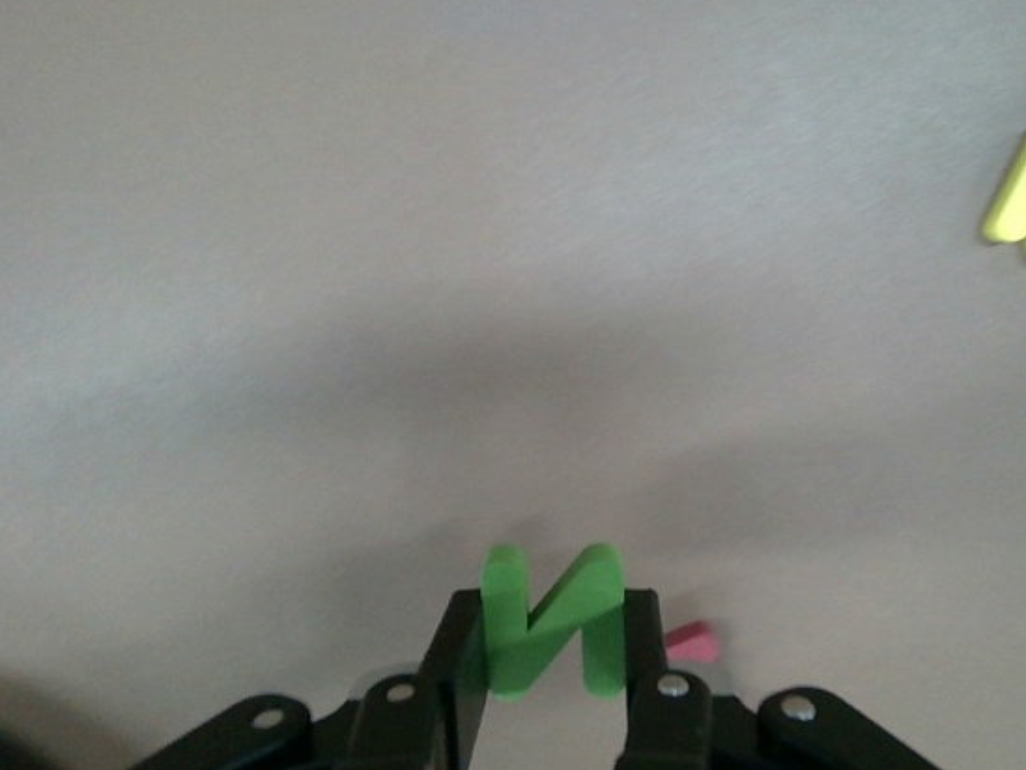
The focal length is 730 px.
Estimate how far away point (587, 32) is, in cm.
19.1
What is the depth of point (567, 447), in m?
0.207
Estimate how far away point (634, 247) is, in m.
0.199
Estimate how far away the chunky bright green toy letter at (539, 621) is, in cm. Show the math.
Physical span ≈ 2.7 cm
Edges: (485, 622), (621, 620)
Apparent span = sqrt((621 - 485)^2 + (622 - 620)^2) = 136 px
Depth = focal length * physical span / apparent span = 730 * 2.7 / 136 = 14.5 cm
